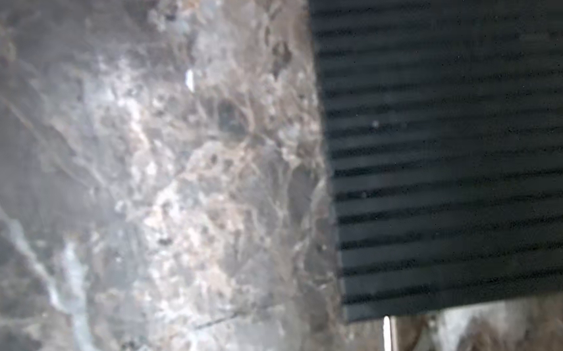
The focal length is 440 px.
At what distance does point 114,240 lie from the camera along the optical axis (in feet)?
0.347

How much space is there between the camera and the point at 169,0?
10.6 cm

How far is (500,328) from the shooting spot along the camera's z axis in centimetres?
9.1

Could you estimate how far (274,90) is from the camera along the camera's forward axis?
0.102 meters

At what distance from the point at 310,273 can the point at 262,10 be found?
54mm

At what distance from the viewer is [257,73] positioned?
103mm

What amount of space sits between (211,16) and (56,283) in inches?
2.44

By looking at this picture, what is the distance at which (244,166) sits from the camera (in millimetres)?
102

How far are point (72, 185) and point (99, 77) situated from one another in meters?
0.022

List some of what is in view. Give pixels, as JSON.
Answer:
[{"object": "switch", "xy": [500, 102]}]

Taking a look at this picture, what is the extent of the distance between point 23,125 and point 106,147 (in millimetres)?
17

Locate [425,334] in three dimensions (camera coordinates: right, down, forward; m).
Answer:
(0.032, 0.034, 0.094)

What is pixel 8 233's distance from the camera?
0.109 m

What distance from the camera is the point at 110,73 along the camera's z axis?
107 millimetres

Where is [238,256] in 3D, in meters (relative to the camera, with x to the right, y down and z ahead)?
(-0.008, 0.017, 0.101)
